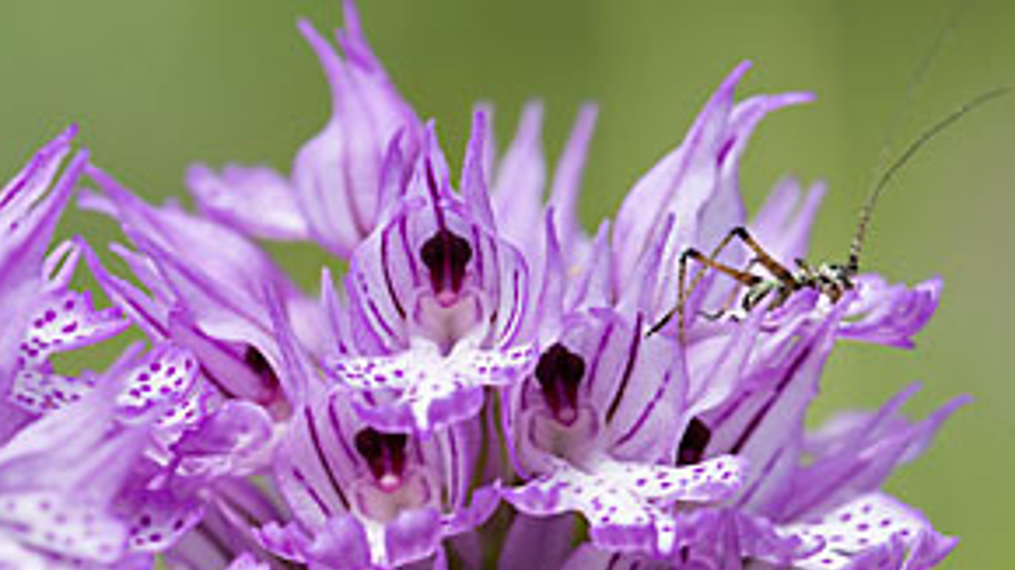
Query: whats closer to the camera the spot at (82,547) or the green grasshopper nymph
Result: The spot at (82,547) is nearer.
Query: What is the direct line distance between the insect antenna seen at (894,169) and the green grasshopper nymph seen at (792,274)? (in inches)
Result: About 0.5 inches.
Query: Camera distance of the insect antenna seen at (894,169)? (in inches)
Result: The insect antenna seen at (894,169) sits about 6.5 inches away.
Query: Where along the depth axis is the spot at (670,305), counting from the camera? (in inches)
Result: Roughly 6.0 inches from the viewpoint.
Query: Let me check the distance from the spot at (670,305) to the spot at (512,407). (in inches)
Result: I get 0.4 inches.
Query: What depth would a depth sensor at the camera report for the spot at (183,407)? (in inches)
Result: Its depth is about 5.7 inches.
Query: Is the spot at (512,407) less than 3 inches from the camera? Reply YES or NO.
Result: NO
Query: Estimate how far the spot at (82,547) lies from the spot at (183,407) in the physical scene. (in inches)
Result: ~0.5 inches
